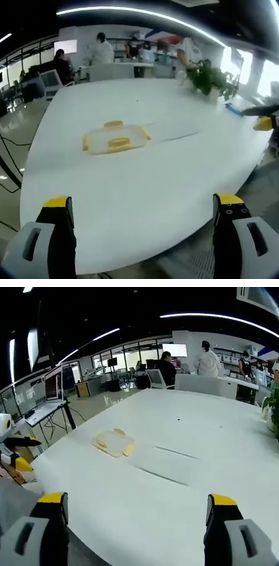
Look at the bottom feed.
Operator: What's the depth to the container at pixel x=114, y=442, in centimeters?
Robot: 46.6 centimeters.
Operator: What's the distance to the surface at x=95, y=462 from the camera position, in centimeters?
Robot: 38.1 centimeters.
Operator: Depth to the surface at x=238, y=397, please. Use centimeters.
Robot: 216.7 centimeters.
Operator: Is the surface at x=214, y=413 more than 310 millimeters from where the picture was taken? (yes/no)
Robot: Yes.
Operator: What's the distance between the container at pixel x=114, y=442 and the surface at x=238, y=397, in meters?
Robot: 3.105 meters.
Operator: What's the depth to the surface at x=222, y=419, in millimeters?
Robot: 521 millimeters.
